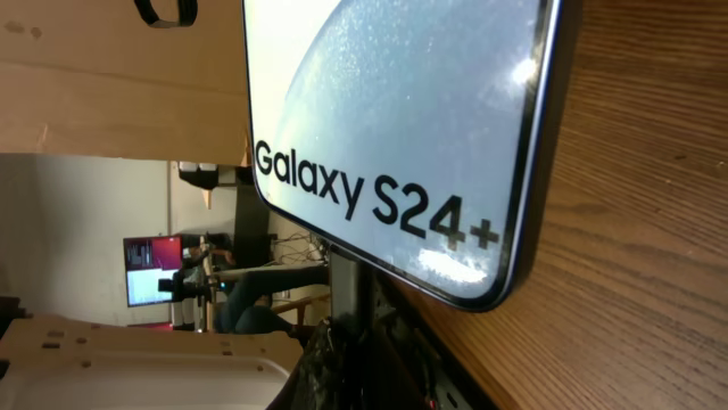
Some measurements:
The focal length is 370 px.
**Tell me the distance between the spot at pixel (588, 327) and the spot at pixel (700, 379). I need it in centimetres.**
6.2 centimeters

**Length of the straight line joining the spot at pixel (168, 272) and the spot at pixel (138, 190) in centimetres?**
106.5 centimeters

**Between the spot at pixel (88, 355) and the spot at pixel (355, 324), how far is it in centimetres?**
21.9 centimeters

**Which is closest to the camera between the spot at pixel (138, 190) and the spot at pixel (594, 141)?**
the spot at pixel (594, 141)

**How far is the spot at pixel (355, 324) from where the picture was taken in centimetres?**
8.5 centimeters

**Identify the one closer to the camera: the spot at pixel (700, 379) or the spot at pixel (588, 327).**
the spot at pixel (700, 379)

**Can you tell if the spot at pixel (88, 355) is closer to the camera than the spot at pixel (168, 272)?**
yep

